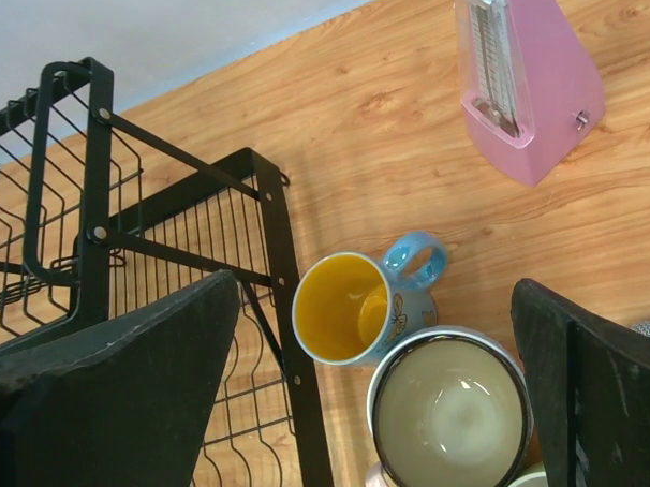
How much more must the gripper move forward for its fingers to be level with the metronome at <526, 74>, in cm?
20.9 cm

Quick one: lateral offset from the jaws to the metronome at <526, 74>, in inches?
right: 4.0 in

